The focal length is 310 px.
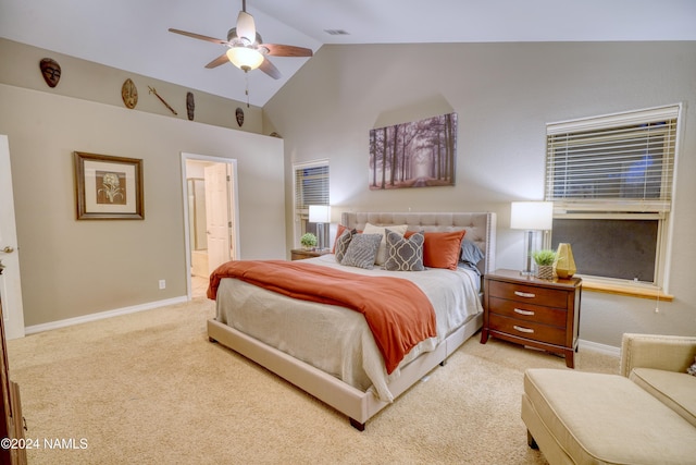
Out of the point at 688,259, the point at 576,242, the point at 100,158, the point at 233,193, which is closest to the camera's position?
the point at 688,259

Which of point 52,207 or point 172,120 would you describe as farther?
point 172,120

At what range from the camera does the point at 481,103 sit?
11.2 ft

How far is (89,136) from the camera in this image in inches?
142

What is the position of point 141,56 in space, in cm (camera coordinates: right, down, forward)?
(-273, -234, 413)

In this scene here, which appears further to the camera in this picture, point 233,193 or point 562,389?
point 233,193

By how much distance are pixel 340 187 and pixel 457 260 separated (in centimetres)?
233

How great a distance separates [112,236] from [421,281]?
3.76 meters

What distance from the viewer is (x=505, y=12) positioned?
263 cm

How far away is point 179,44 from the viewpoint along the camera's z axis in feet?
13.7

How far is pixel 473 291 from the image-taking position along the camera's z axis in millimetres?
2998

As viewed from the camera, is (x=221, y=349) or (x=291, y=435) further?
(x=221, y=349)

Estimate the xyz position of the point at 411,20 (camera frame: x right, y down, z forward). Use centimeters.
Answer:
(65, -216, 317)

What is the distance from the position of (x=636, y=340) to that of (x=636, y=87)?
2140mm

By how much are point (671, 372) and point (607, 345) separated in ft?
4.69

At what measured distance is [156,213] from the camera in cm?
420

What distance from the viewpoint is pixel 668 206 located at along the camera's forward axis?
2529mm

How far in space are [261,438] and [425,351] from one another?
120cm

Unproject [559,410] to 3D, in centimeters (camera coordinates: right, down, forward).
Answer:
(93, 78, 137)

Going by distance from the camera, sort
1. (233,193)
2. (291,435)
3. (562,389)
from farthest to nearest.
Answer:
(233,193) > (291,435) > (562,389)

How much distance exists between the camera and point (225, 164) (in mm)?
5074

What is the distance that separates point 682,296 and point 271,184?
5261 millimetres

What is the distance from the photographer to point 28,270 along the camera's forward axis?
3.32 metres
